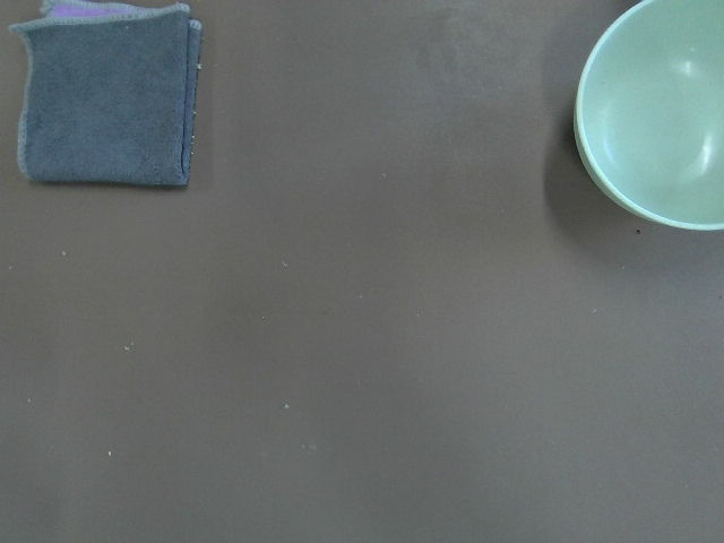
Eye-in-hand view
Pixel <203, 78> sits 37.3 centimeters from the camera.
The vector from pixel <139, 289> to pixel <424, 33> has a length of 26.8 centimeters.
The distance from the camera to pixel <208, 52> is 37.3 centimeters.
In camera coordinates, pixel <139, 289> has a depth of 37.6 centimeters.
